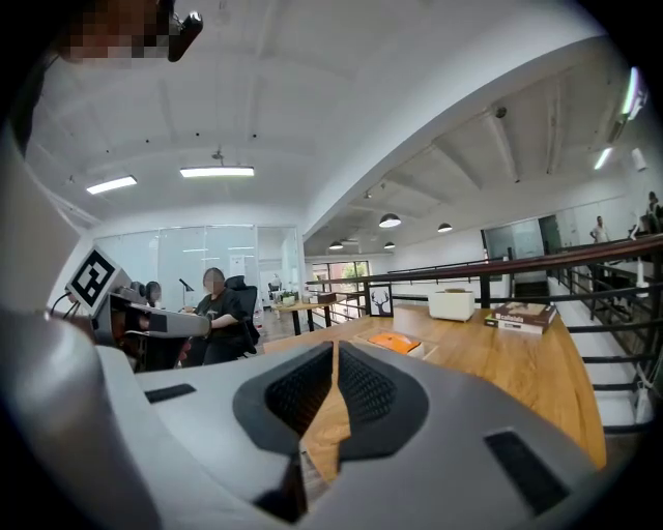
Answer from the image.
Would you say the holder @ (395, 343) lies more than 0.6 m from where the camera is?
A) Yes
B) No
Answer: B
How far back from the lens is the point at (277, 347)?
A) 1.84 m
B) 0.63 m
C) 0.90 m
D) 1.28 m
Answer: B
Quick sanity check: the point at (420, 216) more than 8 m out from the camera?
A) Yes
B) No
Answer: B
Which is the closer of the two, the point at (432, 257) or the point at (420, 195)?
A) the point at (420, 195)
B) the point at (432, 257)
Answer: A
Need the closer of the point at (414, 181) and the point at (347, 187) to the camera.
A) the point at (414, 181)
B) the point at (347, 187)
Answer: B
Please determine how far apart the point at (277, 347) and the holder @ (395, 343) are.
A) 0.24 m
B) 0.50 m
Answer: B
